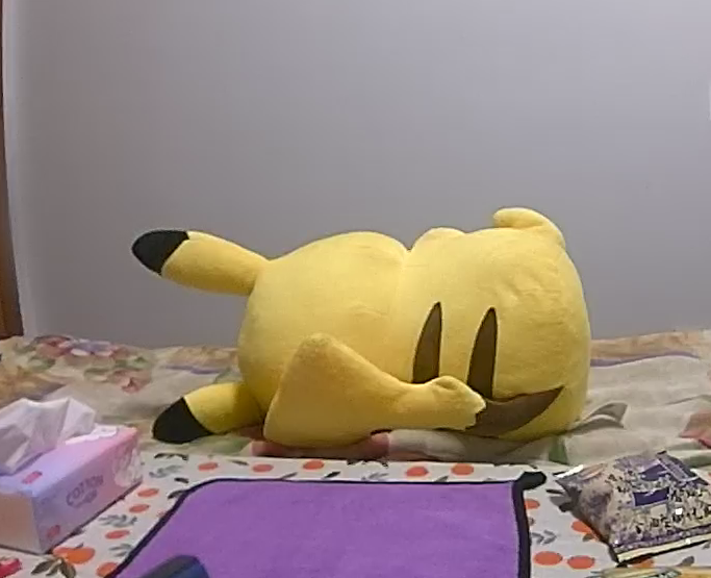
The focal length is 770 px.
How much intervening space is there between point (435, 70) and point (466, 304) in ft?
3.802

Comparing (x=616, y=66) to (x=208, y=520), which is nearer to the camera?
(x=208, y=520)

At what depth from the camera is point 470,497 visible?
610 mm

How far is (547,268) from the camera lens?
30.36 inches

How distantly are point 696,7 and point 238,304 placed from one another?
1363 millimetres

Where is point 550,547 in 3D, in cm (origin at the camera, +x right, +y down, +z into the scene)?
(13.9, 18.6, 52.3)

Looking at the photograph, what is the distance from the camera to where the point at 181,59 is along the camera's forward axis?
6.326ft

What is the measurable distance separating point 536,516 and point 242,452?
346 millimetres

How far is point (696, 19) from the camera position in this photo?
64.22 inches

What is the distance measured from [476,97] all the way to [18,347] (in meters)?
1.165

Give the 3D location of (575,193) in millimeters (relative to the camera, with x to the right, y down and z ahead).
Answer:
(512, -233, 1764)

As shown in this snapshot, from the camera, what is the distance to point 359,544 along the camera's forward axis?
1.779 ft

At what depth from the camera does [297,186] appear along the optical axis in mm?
1915

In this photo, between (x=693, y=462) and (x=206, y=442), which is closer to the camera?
(x=693, y=462)

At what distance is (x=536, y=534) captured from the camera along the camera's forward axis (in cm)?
54.4

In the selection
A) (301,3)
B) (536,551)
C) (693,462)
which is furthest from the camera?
(301,3)

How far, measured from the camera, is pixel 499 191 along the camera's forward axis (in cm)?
180.6

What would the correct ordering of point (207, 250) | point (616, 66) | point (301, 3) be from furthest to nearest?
point (301, 3), point (616, 66), point (207, 250)

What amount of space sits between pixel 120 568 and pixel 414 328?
0.393 meters

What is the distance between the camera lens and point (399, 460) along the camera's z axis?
30.28 inches

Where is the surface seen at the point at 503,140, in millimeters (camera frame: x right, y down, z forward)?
(342, -357, 1784)

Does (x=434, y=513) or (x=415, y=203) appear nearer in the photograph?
(x=434, y=513)

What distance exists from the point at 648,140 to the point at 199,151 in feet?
3.652
